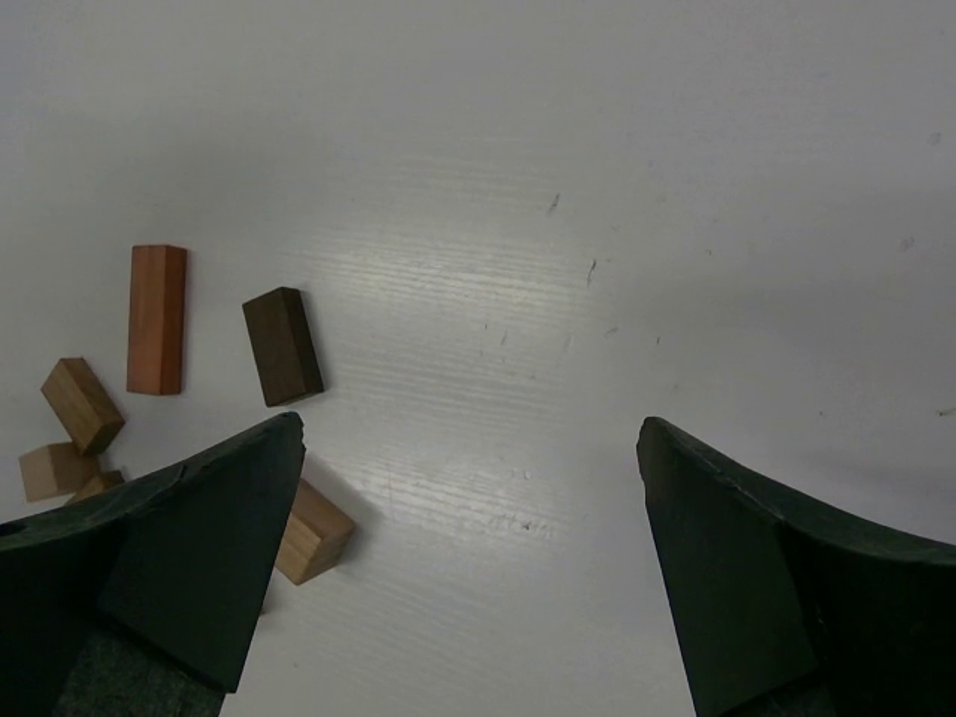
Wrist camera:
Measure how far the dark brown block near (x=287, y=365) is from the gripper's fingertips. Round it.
19 cm
